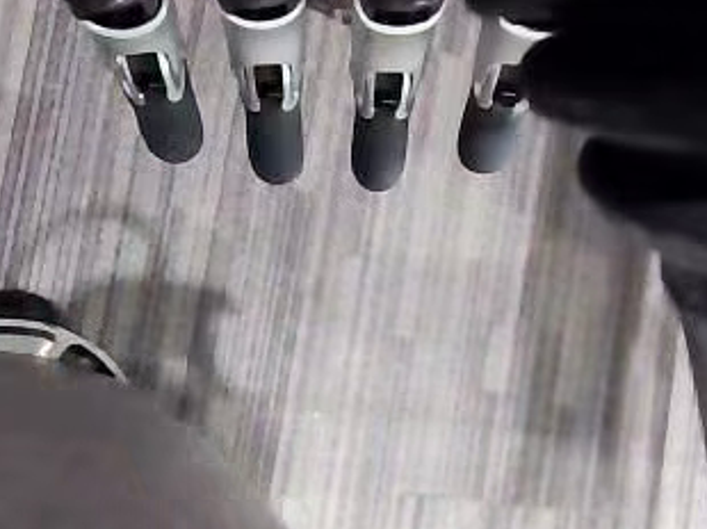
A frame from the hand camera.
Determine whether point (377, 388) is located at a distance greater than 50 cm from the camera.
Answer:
yes
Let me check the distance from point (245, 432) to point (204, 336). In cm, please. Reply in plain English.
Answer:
That's roughly 10 cm.
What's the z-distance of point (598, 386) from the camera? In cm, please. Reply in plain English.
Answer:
Its depth is about 81 cm.
